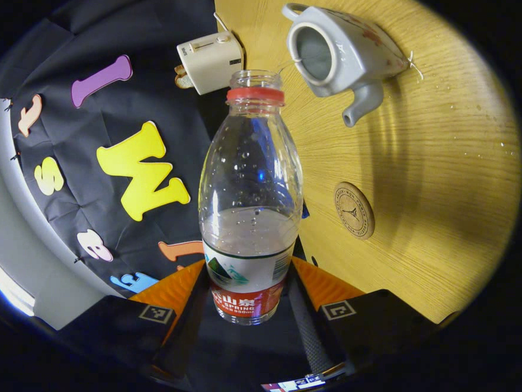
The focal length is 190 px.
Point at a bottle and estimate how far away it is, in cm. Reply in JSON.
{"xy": [251, 179], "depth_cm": 8.6}
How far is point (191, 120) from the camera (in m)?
0.547
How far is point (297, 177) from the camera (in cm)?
9.4
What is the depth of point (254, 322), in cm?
11.4
